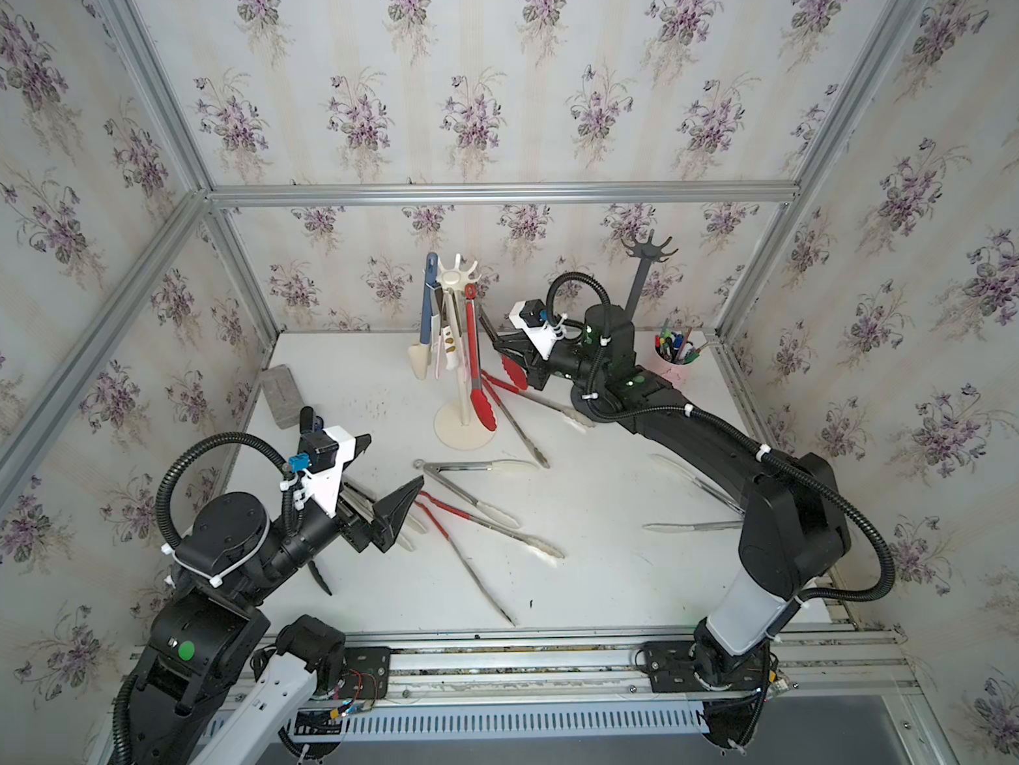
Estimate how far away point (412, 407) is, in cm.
108.0
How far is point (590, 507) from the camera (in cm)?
92.0
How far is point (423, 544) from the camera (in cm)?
87.7
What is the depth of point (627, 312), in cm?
89.3
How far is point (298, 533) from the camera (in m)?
0.49
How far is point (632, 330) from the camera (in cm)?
64.1
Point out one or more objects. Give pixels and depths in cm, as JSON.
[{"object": "blue handled cream tongs", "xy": [417, 357], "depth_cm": 86.7}, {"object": "black tipped steel tongs", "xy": [314, 568], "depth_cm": 82.6}, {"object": "grey stone block", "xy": [285, 402], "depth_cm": 105.1}]
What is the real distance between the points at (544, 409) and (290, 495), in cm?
70.1
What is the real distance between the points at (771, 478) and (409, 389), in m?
0.79
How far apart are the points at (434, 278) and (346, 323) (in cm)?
57.7
